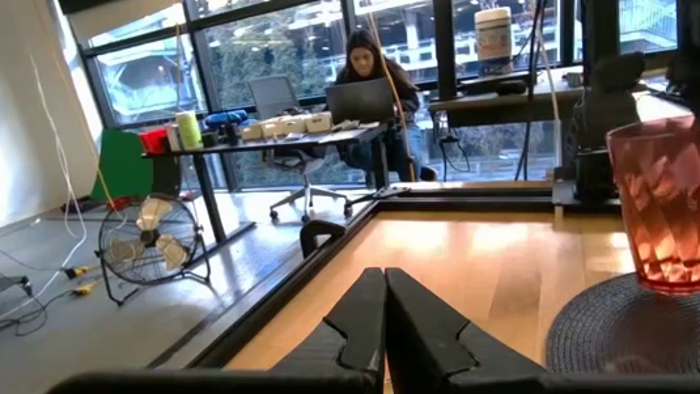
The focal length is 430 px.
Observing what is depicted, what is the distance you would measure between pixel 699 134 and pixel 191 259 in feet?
8.593

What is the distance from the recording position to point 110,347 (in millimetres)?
1998

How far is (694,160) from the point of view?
1.231 feet

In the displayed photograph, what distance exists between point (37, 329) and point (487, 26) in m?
2.686

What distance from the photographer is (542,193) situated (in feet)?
2.414

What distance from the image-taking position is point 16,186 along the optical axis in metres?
4.120

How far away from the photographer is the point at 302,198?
3.616m

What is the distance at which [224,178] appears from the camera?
13.760 ft

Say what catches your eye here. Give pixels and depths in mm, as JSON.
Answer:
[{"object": "desk", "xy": [344, 136], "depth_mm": 2164}]

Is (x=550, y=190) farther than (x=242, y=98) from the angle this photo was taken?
No

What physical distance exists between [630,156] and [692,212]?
7.3 centimetres

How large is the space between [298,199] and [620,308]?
330.8 cm

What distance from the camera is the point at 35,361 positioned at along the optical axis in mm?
1977

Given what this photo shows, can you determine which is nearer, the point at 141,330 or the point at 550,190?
the point at 550,190

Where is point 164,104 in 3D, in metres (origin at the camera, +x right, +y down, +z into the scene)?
(-1.905, -0.949, 4.334)

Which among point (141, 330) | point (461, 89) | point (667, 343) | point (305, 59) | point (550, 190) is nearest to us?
point (667, 343)

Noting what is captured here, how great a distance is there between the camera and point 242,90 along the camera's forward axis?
3938 millimetres

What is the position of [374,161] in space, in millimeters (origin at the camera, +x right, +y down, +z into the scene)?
(143, -204, 2495)
